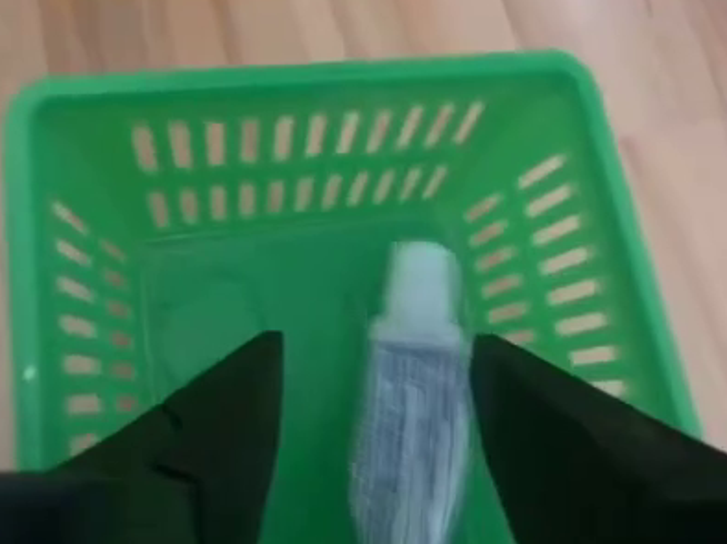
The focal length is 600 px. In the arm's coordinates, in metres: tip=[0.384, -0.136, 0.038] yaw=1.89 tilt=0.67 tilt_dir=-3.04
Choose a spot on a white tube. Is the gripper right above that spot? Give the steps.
White tube: pixel (405, 401)
Going straight down, the gripper lands at: (360, 368)
Offset right in the picture ~ 0.009 m
Offset up in the picture ~ -0.008 m
Picture right, in the arm's axes = (cos(yaw), sin(yaw)) = (cos(1.89), sin(1.89)) = (-0.314, 0.949)
Picture up, in the arm's axes = (-sin(yaw), cos(yaw)) = (-0.949, -0.314)
Move = offset right * picture right + offset up * picture up = 0.009 * (-0.314, 0.949) + (-0.008) * (-0.949, -0.314) = (0.005, 0.011) m
Goal = tip + move = (0.384, -0.136) + (0.005, 0.011) = (0.389, -0.125) m
Length of the move = sqrt(0.005**2 + 0.011**2) = 0.012 m
Lined up (within 0.02 m)? 0.012 < 0.02, so yes
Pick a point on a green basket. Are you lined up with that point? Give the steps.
Green basket: pixel (299, 194)
Going straight down, the gripper lands at: (360, 368)
Offset right in the picture ~ -0.015 m
Offset up in the picture ~ 0.041 m
Picture right, in the arm's axes = (cos(yaw), sin(yaw)) = (cos(1.89), sin(1.89)) = (-0.314, 0.949)
Picture up, in the arm's axes = (-sin(yaw), cos(yaw)) = (-0.949, -0.314)
Move = offset right * picture right + offset up * picture up = -0.015 * (-0.314, 0.949) + 0.041 * (-0.949, -0.314) = (-0.034, -0.027) m
Goal = tip + move = (0.384, -0.136) + (-0.034, -0.027) = (0.350, -0.163) m
Length of the move = sqrt((-0.034)**2 + (-0.027)**2) = 0.043 m
Lined up (within 0.02 m)? 0.043 >= 0.02, so no
